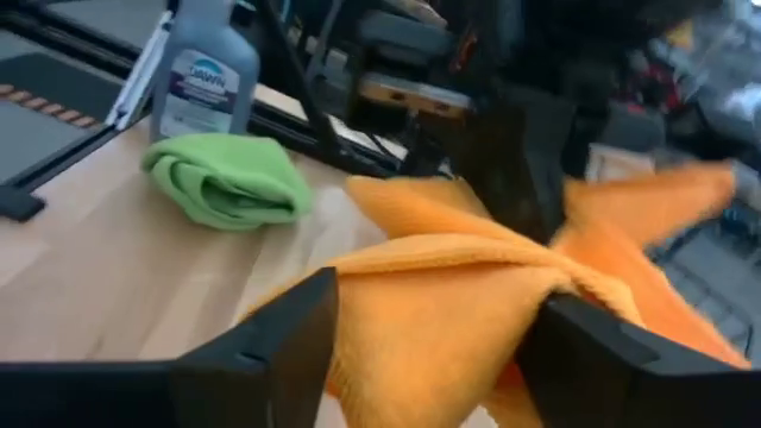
Prompt: The green towel at (226, 174) never gets reached by a sideways scan starting at the image centre if the scan goes which way, left or right?
Response: Right

Prompt: If this image were split down the middle into two tiles, which tile would hold the green towel at (226, 174), right or left?
Response: Left

